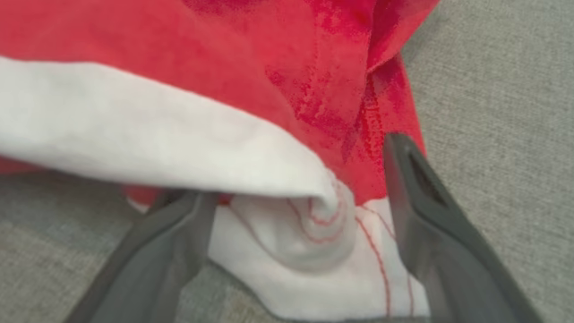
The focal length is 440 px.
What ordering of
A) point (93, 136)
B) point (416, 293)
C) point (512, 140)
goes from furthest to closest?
point (512, 140), point (416, 293), point (93, 136)

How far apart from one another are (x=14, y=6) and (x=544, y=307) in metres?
0.149

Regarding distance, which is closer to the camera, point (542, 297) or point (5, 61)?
point (5, 61)

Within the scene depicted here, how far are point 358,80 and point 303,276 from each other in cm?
5.4

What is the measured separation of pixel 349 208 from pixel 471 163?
0.058 metres

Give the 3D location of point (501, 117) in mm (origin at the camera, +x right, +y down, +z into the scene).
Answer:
(72, -15, 148)

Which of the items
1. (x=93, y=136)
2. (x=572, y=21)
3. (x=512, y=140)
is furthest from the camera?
(x=572, y=21)

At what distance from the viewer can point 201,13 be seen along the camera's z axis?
9.8 cm

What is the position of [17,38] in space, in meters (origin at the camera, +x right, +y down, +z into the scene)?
(-0.061, -0.028, 0.097)

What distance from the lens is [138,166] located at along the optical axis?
85 millimetres

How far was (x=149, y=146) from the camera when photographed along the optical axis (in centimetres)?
8.5

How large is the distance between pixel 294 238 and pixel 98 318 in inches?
1.79

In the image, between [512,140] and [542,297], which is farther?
[512,140]

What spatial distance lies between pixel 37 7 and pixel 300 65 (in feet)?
0.211

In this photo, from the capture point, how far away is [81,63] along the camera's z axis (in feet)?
0.289

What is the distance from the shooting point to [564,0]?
0.196 meters

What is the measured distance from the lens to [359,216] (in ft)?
0.363

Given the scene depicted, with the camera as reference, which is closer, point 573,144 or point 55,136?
point 55,136

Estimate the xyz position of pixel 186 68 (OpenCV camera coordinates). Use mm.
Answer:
(-20, -19, 89)

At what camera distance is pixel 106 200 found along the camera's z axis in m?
0.123

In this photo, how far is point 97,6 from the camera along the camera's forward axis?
0.302 feet

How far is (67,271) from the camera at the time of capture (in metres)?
0.113

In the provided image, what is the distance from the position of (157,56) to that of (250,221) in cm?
4.2
